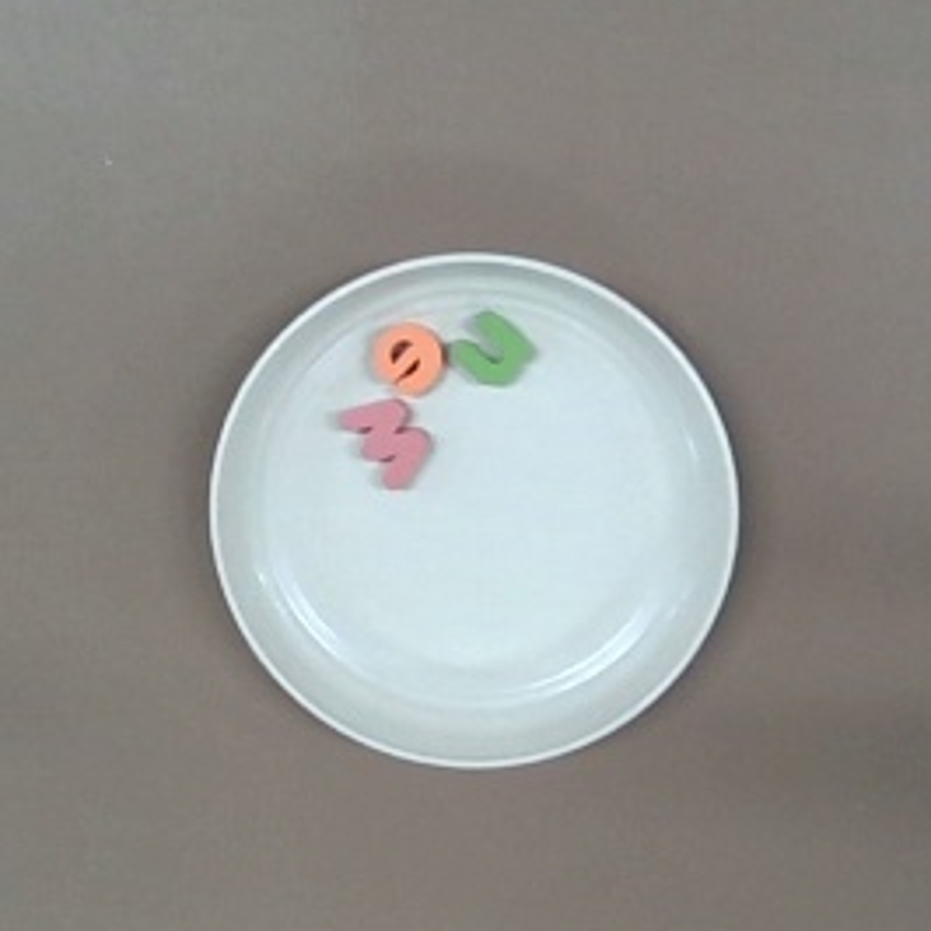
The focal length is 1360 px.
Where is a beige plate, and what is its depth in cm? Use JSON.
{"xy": [505, 624], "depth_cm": 54.2}
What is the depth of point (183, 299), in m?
0.517
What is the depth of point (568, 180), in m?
0.505
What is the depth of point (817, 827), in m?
0.563
